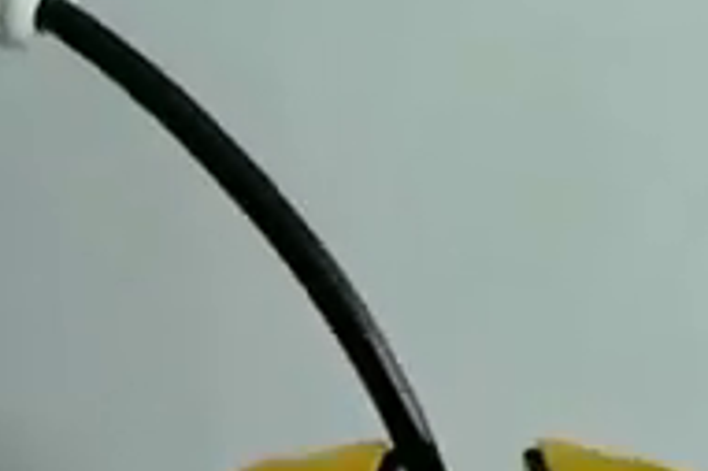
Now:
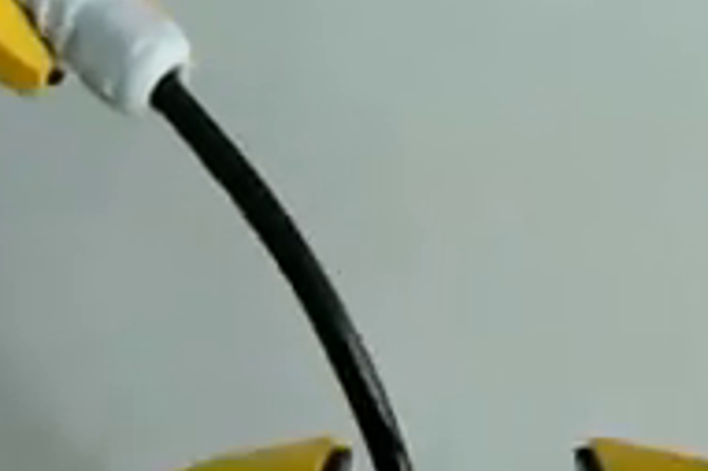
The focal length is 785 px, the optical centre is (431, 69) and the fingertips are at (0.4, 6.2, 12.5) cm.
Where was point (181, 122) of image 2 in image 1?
[75, 39]
